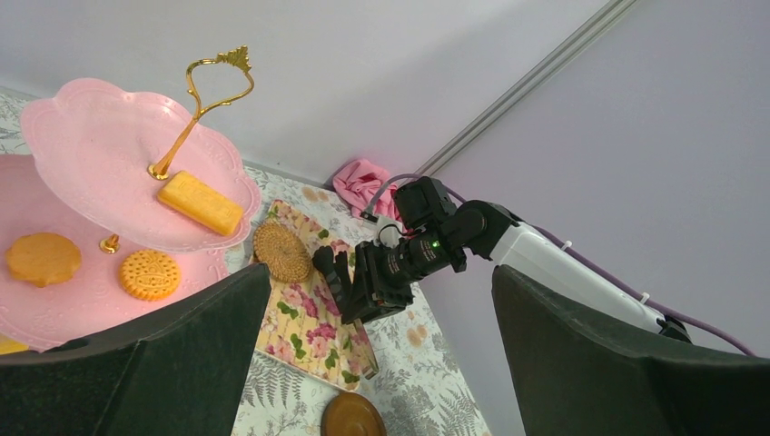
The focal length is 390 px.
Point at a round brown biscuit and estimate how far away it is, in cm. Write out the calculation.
Position in the image: (279, 247)
Edges: (258, 227), (305, 279)
Apparent size = sqrt((305 - 258)**2 + (279 - 227)**2) = 70 px
Actual size ~ 11.0 cm
Depth = focal length * actual size / apparent size = 390 * 11.0 / 70 = 61.3 cm
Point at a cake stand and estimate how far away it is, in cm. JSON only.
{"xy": [100, 132], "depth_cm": 27.1}
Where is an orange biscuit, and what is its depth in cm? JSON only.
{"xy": [151, 276], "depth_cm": 33.1}
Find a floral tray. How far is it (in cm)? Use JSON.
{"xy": [306, 338], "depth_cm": 56.3}
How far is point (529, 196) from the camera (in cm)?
84.7
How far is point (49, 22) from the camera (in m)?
0.446
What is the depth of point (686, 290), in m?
0.659
